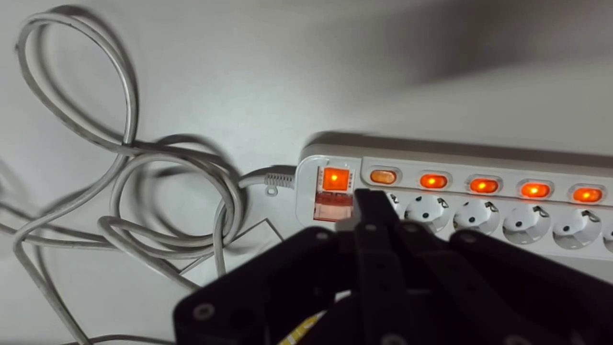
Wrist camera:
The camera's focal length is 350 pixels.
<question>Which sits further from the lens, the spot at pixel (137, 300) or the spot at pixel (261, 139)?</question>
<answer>spot at pixel (137, 300)</answer>
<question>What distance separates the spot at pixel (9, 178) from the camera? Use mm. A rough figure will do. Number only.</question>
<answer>367</answer>
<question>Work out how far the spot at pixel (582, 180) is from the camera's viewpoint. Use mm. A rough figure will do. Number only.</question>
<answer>285</answer>
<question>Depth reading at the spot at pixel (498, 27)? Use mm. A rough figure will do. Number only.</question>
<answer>288</answer>
